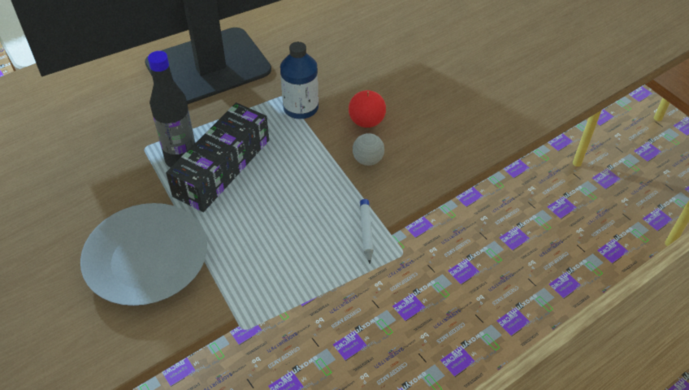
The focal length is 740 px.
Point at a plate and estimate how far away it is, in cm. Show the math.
Position in the image: (143, 253)
Endpoints: (83, 274), (204, 233)
Apparent size = sqrt((204 - 83)^2 + (274 - 233)^2) = 128 px
Physical size: about 19.6 cm
Distance from the camera = focal length * physical size / apparent size = 740 * 19.6 / 128 = 113.3 cm
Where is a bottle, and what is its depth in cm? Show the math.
Position in the image: (169, 110)
Endpoints: (152, 111), (186, 103)
Apparent size = sqrt((186 - 152)^2 + (111 - 103)^2) = 35 px
Physical size: about 5.6 cm
Distance from the camera = focal length * physical size / apparent size = 740 * 5.6 / 35 = 118.4 cm
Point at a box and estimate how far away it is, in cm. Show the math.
Position in the image: (218, 157)
Endpoints: (178, 199), (258, 112)
Apparent size = sqrt((258 - 178)^2 + (199 - 112)^2) = 118 px
Physical size: about 20.8 cm
Distance from the camera = focal length * physical size / apparent size = 740 * 20.8 / 118 = 130.4 cm
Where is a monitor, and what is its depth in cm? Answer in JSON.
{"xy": [145, 22], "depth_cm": 134.8}
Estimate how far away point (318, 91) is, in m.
1.45
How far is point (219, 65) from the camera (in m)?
1.47
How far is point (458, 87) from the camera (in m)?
1.47
